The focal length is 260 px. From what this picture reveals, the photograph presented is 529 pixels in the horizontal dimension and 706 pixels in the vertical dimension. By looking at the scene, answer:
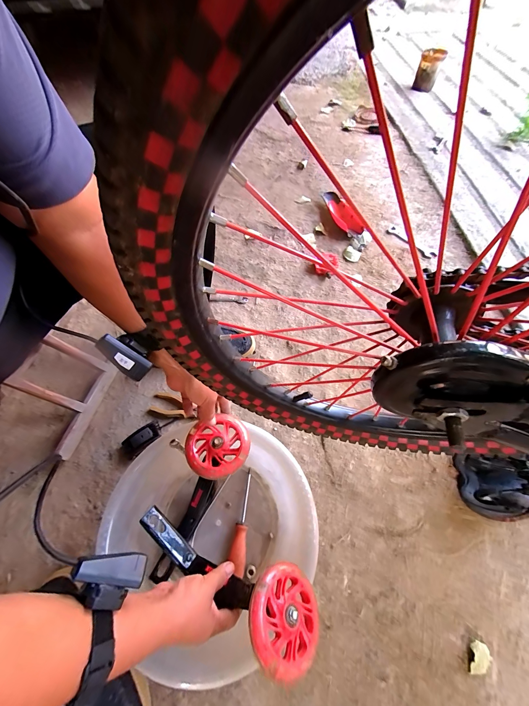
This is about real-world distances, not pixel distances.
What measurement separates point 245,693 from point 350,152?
5.364ft

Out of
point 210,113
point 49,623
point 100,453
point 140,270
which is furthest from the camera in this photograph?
point 100,453

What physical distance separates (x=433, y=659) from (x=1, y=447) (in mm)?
927

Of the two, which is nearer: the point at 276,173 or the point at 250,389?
the point at 250,389

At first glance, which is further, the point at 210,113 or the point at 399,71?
the point at 399,71

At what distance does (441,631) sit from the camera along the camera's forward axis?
442mm

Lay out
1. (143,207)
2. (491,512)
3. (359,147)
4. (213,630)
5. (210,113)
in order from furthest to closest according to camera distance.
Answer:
(359,147) > (491,512) > (213,630) > (143,207) > (210,113)

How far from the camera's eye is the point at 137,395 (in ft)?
2.149

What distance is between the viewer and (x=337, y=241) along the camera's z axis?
2.864 ft

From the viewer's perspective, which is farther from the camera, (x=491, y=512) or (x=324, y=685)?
(x=491, y=512)

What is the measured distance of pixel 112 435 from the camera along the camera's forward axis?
2.001 feet

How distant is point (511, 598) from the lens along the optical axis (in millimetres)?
451

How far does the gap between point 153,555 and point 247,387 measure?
1.271ft

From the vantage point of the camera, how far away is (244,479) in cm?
55.1

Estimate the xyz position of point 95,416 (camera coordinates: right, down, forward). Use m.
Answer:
(-0.403, 0.151, 0.632)

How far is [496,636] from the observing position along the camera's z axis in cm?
43.2

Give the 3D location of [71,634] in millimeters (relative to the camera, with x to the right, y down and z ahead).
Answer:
(-175, 255, 240)

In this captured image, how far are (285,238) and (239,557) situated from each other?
885 millimetres

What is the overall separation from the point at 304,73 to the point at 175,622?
2.271 m

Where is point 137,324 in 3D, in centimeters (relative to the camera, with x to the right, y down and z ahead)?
(-16.1, -3.6, 33.7)

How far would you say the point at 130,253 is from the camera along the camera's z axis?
0.164 m

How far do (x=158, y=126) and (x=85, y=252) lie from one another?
225 millimetres

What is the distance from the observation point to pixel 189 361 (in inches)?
10.93
